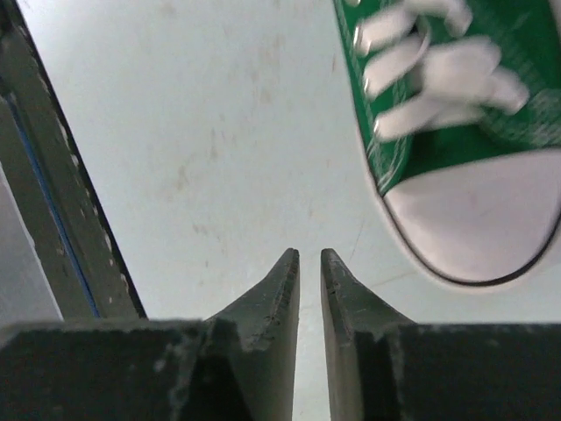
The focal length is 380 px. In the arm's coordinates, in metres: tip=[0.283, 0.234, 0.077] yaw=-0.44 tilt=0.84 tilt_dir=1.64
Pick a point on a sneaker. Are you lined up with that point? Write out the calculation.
Sneaker: at (468, 67)
Spot straight below the gripper: (370, 222)
Offset right in the image ≈ 0.054 m
Offset up in the image ≈ 0.069 m
Image right, in the arm's axes = (cos(yaw), sin(yaw)) = (cos(-0.44), sin(-0.44)) = (0.905, -0.426)
Image up, in the arm's axes = (-sin(yaw), cos(yaw)) = (0.426, 0.905)
Move = offset right · image right + offset up · image up = 0.054 · (0.905, -0.426) + 0.069 · (0.426, 0.905) = (0.078, 0.039) m
Goal = tip + move = (0.283, 0.234) + (0.078, 0.039) = (0.361, 0.273) m
Length of the move = √(0.078² + 0.039²) = 0.087 m
Lined up (within 0.02 m)? 0.087 ≥ 0.02, so no
